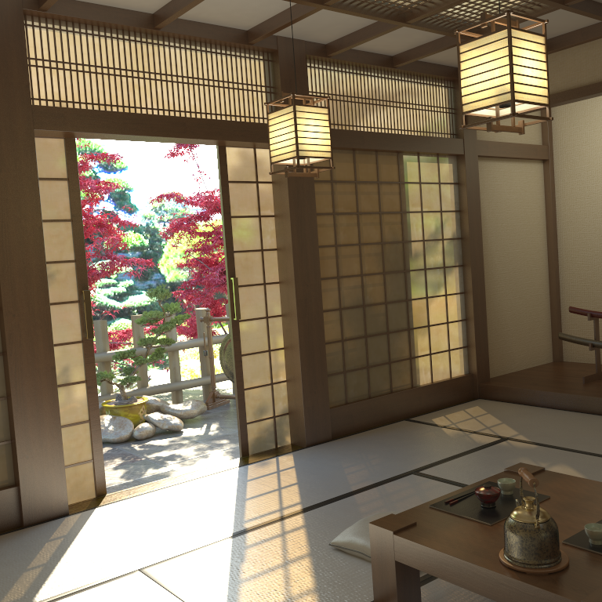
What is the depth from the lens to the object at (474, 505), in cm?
283.4
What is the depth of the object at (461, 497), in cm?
289.8
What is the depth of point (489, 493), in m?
2.739
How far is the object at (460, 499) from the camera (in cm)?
288.4
